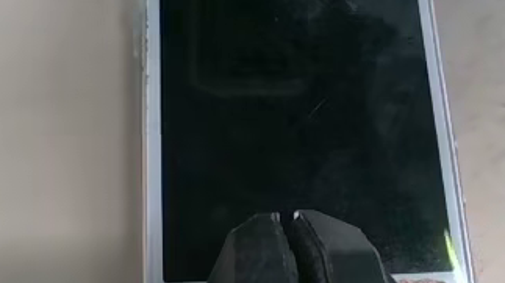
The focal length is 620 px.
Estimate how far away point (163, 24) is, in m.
0.114
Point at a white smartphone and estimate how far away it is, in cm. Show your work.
Location: (293, 96)
Opposite edges: (144, 99), (446, 99)
Size in the image = 446 - 144 = 302 px
Real size ≈ 5.4 cm
Distance from the camera = focal length · real size / size in the image = 620 · 5.4 / 302 = 11.1 cm
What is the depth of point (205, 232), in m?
0.104
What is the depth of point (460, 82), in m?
0.127
